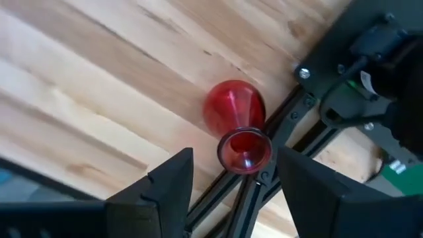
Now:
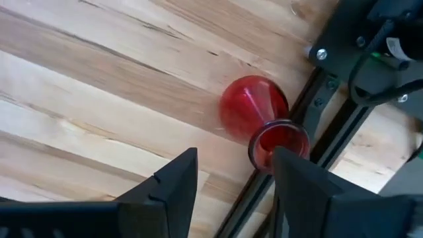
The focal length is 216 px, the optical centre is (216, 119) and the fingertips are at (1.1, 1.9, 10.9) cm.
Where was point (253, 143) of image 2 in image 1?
[223, 143]
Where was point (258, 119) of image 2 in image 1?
[234, 121]
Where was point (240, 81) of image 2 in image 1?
[227, 83]
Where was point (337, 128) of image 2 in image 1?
[308, 142]
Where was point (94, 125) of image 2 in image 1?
[86, 98]
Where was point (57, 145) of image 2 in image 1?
[47, 110]
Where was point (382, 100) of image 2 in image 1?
[351, 124]
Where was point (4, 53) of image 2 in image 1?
[8, 15]
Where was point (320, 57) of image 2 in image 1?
[303, 75]
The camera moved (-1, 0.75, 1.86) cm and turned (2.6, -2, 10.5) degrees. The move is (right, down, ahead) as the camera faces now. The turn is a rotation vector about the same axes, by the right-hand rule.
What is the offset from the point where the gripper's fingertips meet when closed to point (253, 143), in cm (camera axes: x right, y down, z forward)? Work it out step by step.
Match in image 1: (223, 143)
Lens distortion: small
Without the rotation = (223, 143) rotated by (-2.6, 2, -10.5) degrees = (236, 151)
Shift in x = 236 − 253 = -17 px
Pixels from centre = 236 − 216 = 20 px
Depth = (focal length × move right − pixels from centre × move ahead) / shift = (216 × (-1) − 20 × 1.86) / (-17) = (-216 − 37.2) / (-17) = -253.2 / (-17) = 14.9 cm
Right of the camera = (x − centre x) × depth / focal length = (253 − 216) × 14.9 / 216 = 2.6 cm
Down from the camera = (y − centre y) × depth / focal length = (143 − 119) × 14.9 / 216 = 1.7 cm
Offset = (right, down, depth) − fingertips = (2.6, 1.7, 14.9) − (1.1, 1.9, 10.9) = (1.5, -0.2, 4.0) cm
If I closed now, would that point be between the fingertips? no
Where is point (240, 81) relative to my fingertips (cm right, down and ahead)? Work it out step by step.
Match in image 1: (227, 83)
Lens distortion: small, but there's too little parallax to triangulate reliably
Depth ≈ 22.3 cm
Right of the camera = (x − centre x) × depth / focal length = (240 − 216) × 22.3 / 216 = 2.5 cm
Down from the camera = (y − centre y) × depth / focal length = (81 − 119) × 22.3 / 216 = -3.9 cm
Offset = (right, down, depth) − fingertips = (2.5, -3.9, 22.3) − (1.1, 1.9, 10.9) = (1.4, -5.8, 11.4) cm
If I closed now, would that point be between the fingertips? no
